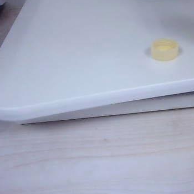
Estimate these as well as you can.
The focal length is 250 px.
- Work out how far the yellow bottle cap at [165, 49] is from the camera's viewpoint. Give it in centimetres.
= 30.0
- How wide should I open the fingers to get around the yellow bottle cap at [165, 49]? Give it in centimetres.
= 3.5
